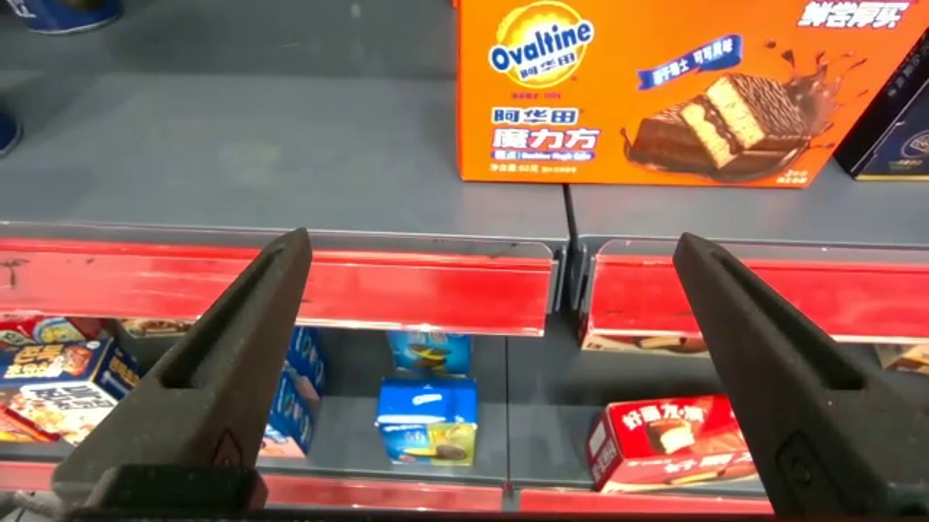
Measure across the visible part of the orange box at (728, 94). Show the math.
True size ≈ 18.4 cm
Endpoints: (457, 94), (877, 94)
Size in pixels = 877 - 457 = 420 px
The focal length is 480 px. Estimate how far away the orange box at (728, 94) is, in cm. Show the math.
Distance from the camera = focal length × true size / size in pixels = 480 × 18.4 / 420 = 21.0 cm
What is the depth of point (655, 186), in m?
0.250
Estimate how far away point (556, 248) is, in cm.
23.1
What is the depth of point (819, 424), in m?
0.074
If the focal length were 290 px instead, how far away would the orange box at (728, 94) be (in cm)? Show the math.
Distance from the camera = focal length × true size / size in pixels = 290 × 18.4 / 420 = 12.7 cm
